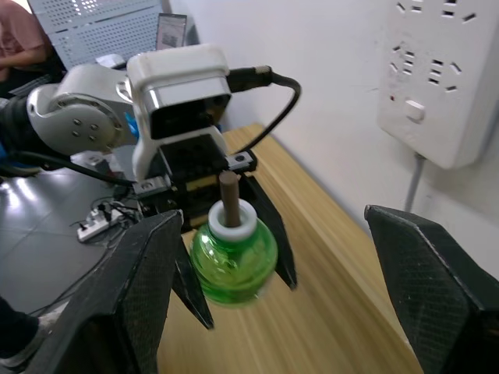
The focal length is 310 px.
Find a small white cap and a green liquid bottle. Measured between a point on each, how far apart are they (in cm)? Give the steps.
Small white cap: pixel (229, 234), depth ~ 12.0 cm
Green liquid bottle: pixel (235, 259), depth ~ 12.6 cm
Offset across the image ~ 1.2 cm
Depth offset = 12.6 - 12.0 = 0.6 cm
Distance = sqrt(offset across the image**2 + depth offset**2) = sqrt(1.2**2 + 0.6**2) = 1.3 cm
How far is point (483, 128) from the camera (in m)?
0.18
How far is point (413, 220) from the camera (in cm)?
8.2
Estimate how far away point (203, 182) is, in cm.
17.2
